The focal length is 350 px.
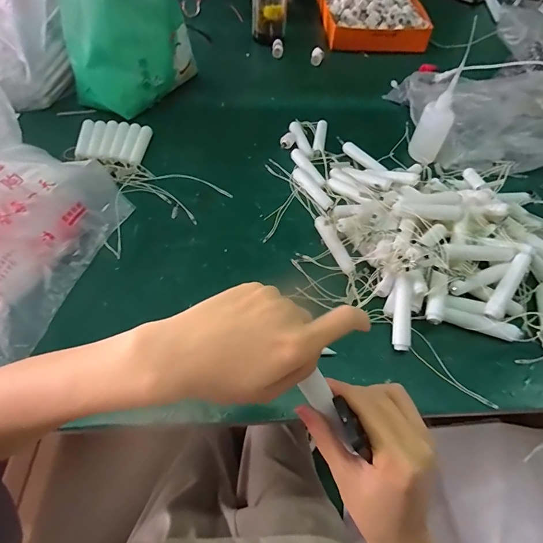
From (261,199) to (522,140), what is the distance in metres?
0.444

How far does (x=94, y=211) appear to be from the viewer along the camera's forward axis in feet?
1.552

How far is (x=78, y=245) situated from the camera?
0.452 metres

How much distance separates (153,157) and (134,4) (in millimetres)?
216

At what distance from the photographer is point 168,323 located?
21.7 centimetres

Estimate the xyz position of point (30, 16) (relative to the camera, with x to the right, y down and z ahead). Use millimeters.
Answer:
(-394, -417, 577)

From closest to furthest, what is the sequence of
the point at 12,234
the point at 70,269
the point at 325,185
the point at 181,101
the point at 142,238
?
the point at 12,234 → the point at 70,269 → the point at 142,238 → the point at 325,185 → the point at 181,101

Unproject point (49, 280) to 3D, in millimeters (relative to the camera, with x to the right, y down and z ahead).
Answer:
(-265, 11, 421)

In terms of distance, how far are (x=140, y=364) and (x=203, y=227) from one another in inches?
13.02

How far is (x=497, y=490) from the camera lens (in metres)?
0.514

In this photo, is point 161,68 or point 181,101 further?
point 181,101

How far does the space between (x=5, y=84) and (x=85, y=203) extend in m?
0.344

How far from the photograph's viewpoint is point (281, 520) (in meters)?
0.521

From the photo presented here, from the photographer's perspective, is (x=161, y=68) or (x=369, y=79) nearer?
(x=161, y=68)

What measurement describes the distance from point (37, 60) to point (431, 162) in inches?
27.51

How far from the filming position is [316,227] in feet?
1.584

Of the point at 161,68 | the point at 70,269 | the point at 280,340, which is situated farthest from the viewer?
the point at 161,68

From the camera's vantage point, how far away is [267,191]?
0.550m

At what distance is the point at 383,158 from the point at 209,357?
0.526 m

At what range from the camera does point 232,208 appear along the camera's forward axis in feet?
1.740

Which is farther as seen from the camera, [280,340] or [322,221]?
[322,221]

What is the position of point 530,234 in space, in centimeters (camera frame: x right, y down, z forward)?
(34.0, -4.8, 46.2)

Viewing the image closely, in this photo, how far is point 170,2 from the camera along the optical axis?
0.555 meters
